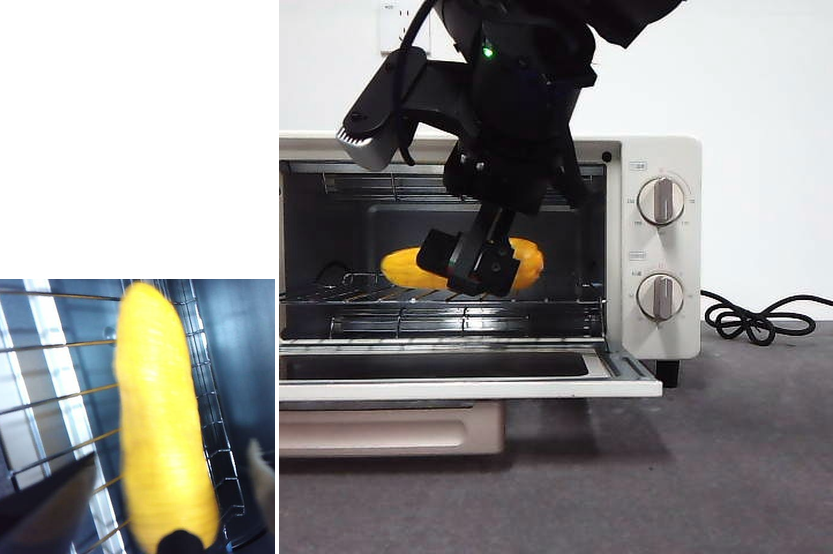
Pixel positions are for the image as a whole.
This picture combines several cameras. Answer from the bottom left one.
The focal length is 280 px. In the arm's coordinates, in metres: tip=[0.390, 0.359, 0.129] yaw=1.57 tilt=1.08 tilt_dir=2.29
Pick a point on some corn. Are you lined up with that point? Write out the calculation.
Corn: at (162, 443)
Going straight down, the gripper lands at: (175, 458)
Gap right in the image ~ -0.013 m
Gap up in the image ~ 0.006 m
Image right, in the arm's axes = (cos(yaw), sin(yaw)) = (cos(1.57), sin(1.57)) = (0.001, 1.000)
Image up, in the arm's axes = (-sin(yaw), cos(yaw)) = (-1.000, 0.001)
Move = gap right * image right + gap up * image up = -0.013 * (0.001, 1.000) + 0.006 * (-1.000, 0.001) = (-0.006, -0.013) m
Goal = tip + move = (0.390, 0.359) + (-0.006, -0.013) = (0.384, 0.346) m
Distance to move = sqrt((-0.006)**2 + (-0.013)**2) = 0.014 m
Lined up (within 0.02 m)? 0.014 < 0.02, so yes
